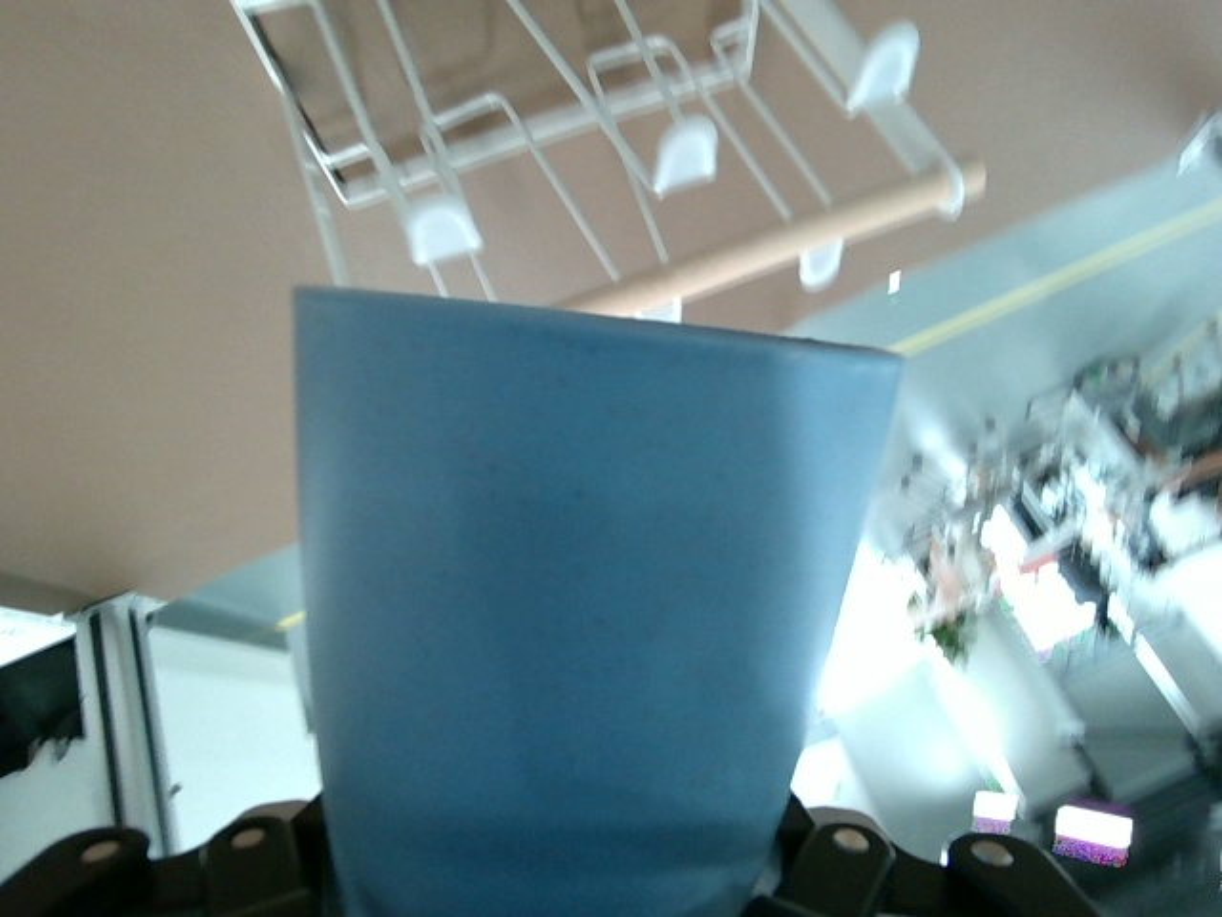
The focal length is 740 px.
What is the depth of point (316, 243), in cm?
40.0
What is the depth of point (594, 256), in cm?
50.1
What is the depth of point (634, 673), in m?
0.085
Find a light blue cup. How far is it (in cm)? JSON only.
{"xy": [573, 612], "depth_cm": 8.2}
